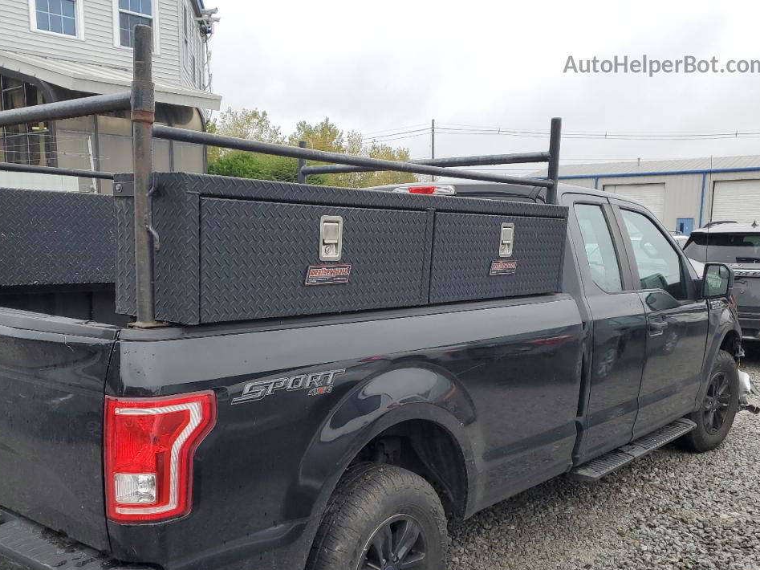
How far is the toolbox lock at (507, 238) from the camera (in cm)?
343.2
